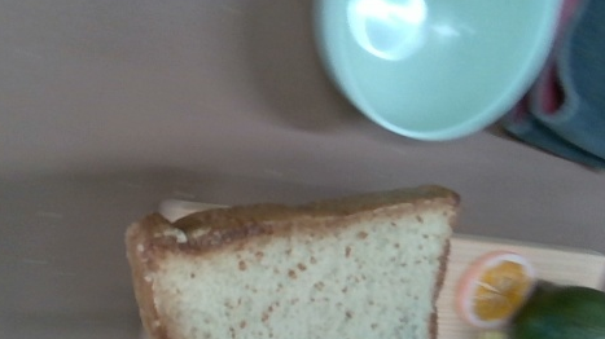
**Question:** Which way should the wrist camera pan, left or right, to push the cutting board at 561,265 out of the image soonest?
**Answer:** left

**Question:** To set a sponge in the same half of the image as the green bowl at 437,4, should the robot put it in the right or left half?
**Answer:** right

